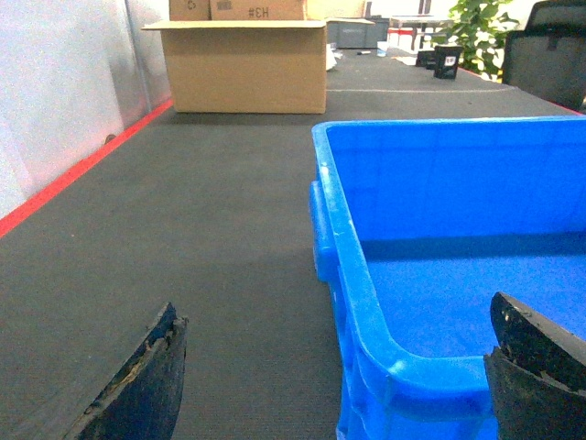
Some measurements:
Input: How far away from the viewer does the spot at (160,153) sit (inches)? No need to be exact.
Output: 33 inches
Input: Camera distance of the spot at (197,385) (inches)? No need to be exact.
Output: 13 inches
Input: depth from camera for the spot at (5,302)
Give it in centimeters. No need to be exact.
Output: 43 centimeters
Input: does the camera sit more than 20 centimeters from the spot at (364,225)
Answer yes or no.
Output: yes
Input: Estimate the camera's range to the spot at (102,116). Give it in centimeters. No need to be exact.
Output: 88 centimeters
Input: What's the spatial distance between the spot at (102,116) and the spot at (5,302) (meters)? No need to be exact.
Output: 0.60 meters
